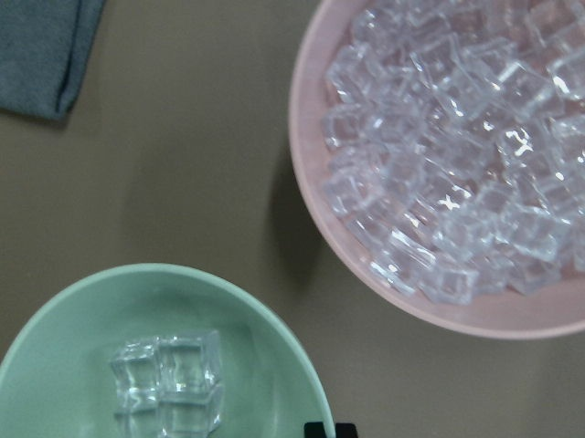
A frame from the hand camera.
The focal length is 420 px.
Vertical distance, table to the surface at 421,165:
5 centimetres.
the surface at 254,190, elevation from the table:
0 centimetres.
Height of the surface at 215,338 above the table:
10 centimetres.
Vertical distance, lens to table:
29 centimetres.
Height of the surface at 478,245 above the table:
6 centimetres.
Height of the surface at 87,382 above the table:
11 centimetres.
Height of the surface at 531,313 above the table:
8 centimetres.
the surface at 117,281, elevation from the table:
12 centimetres.
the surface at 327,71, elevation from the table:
6 centimetres.
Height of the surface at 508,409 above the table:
0 centimetres.
